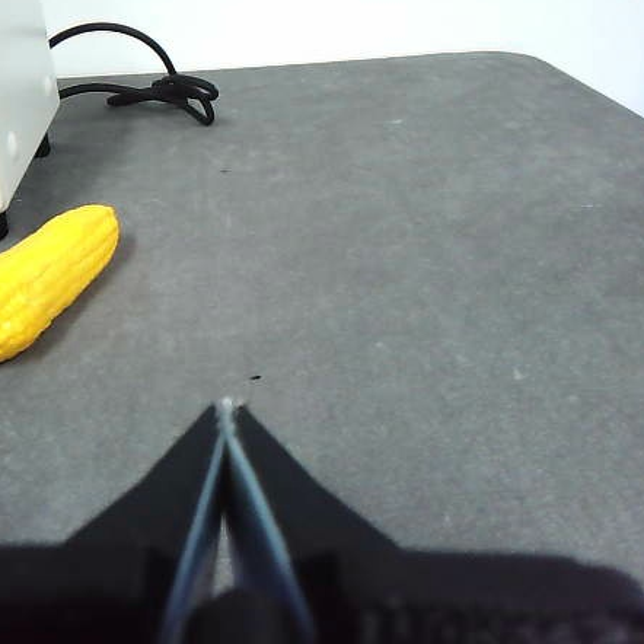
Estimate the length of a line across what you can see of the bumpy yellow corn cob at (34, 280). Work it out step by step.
True size: about 4.3 cm
Edges: (9, 248), (60, 314)
Apparent size = sqrt((60 - 9)^2 + (314 - 248)^2) = 83 px
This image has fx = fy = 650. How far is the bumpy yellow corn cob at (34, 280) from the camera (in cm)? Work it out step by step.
Distance from the camera = focal length * true size / apparent size = 650 * 4.3 / 83 = 33.7 cm
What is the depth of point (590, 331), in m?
0.335
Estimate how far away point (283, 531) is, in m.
0.083
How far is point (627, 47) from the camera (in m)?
0.764
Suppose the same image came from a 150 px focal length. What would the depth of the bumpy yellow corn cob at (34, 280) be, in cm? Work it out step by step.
Distance from the camera = focal length * true size / apparent size = 150 * 4.3 / 83 = 7.8 cm
